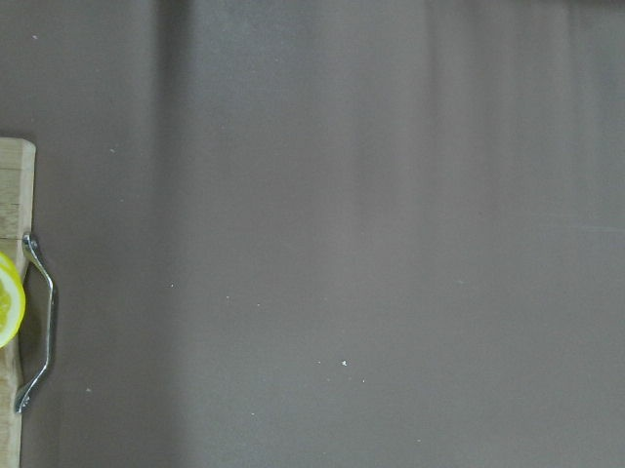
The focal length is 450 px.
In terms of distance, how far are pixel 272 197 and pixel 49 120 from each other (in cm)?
16.0

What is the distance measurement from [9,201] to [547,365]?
40.4 centimetres

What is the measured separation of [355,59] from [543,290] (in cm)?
23.2

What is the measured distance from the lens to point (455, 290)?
13.65 inches

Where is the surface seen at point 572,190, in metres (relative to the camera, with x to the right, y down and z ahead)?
(0.209, -0.034, 0.363)

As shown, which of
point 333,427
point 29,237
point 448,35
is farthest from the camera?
point 448,35

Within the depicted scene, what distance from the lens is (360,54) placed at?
0.341 metres

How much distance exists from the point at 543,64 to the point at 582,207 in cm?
11.9

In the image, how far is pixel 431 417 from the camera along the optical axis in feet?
1.118

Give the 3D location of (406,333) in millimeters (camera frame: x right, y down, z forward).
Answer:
(70, 76, 340)

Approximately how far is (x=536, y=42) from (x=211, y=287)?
32.0cm

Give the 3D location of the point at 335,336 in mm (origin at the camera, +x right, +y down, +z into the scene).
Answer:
(16, 77, 332)

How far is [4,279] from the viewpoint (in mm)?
269

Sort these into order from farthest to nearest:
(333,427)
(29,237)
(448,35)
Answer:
(448,35)
(333,427)
(29,237)

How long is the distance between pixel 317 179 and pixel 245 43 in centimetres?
11.2

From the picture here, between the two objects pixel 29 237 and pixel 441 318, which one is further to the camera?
pixel 441 318

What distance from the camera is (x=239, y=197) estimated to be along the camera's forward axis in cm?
32.4

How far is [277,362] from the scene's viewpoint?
325mm

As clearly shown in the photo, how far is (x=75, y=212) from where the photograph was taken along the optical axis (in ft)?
1.007

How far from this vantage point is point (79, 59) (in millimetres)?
311

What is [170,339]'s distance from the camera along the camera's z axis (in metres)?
0.314

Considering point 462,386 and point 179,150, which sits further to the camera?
point 462,386
